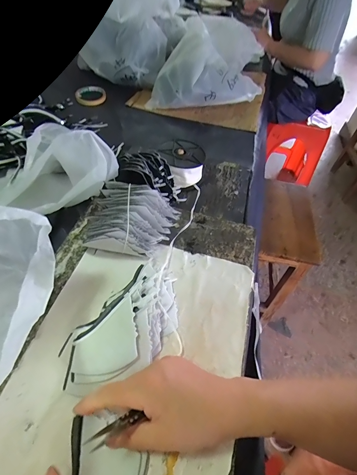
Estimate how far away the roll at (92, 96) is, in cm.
80.7
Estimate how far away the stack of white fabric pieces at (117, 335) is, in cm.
34.7
